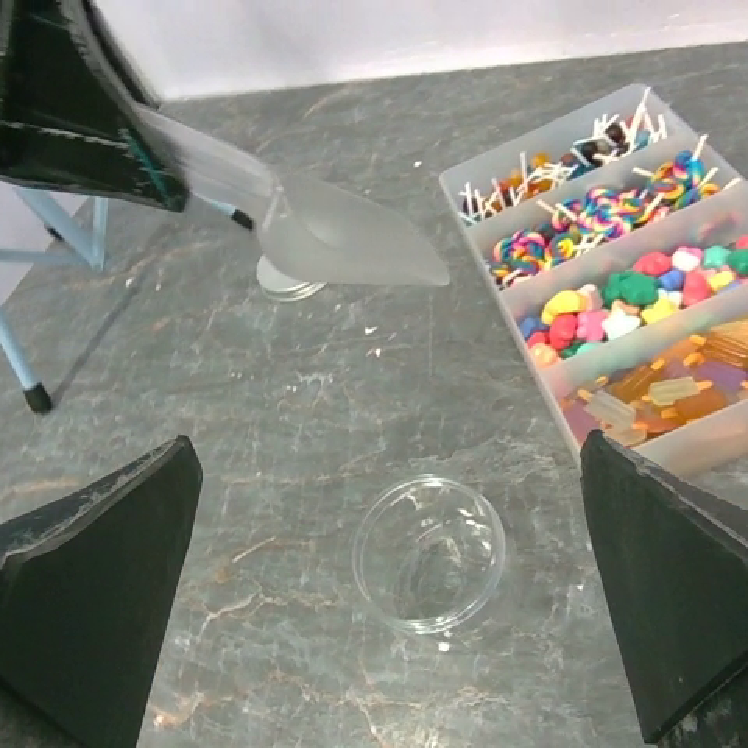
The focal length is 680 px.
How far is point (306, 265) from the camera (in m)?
0.334
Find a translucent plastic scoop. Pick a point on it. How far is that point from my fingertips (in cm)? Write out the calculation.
Where the fingertips would meet: pixel (388, 452), depth: about 15.0 cm
Translucent plastic scoop: pixel (337, 240), depth: about 32.9 cm
Forward = object depth - fingertip depth = 32.9 - 15.0 = 17.9 cm
Right of the fingertips: about -2.7 cm
Down from the fingertips: about -8.3 cm
Straight-line distance = sqrt(forward^2 + right^2 + down^2) = sqrt(17.9^2 + (-2.7)^2 + (-8.3)^2) = 19.9 cm
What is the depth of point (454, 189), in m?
0.541
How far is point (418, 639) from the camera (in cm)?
38.6
